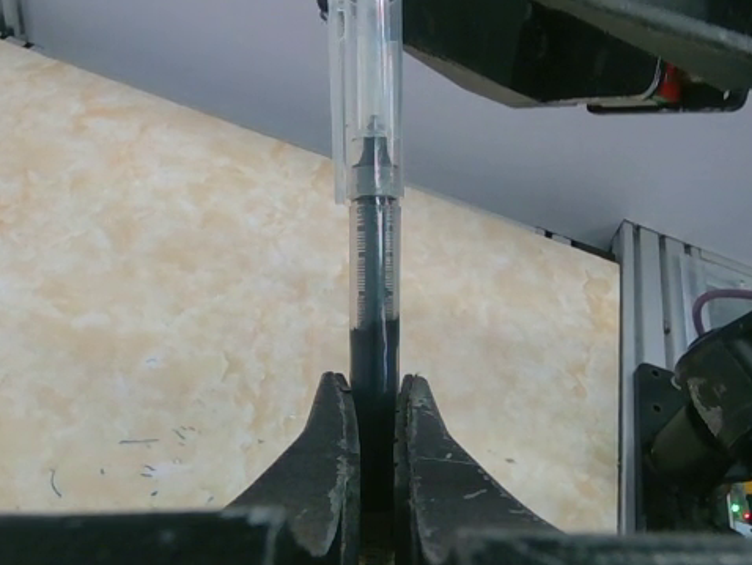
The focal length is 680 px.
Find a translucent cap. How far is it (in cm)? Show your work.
Pixel: (368, 7)
Edge pixels: (331, 93), (400, 93)
Size in pixels = 400 - 331 = 69 px
Actual size: about 1.3 cm
Depth = focal length * actual size / size in pixels = 680 * 1.3 / 69 = 12.8 cm
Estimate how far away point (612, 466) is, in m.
0.523
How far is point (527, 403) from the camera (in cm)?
54.4
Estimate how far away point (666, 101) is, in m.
0.180
